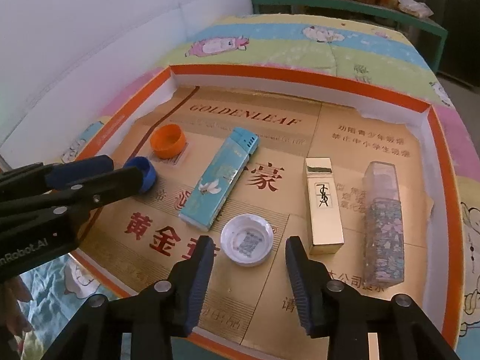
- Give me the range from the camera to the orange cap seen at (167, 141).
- approx. 18.8 centimeters
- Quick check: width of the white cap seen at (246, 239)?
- approx. 3.1 centimeters
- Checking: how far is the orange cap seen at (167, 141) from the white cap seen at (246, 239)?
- approx. 11.1 centimeters
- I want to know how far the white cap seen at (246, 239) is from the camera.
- approx. 13.6 centimeters
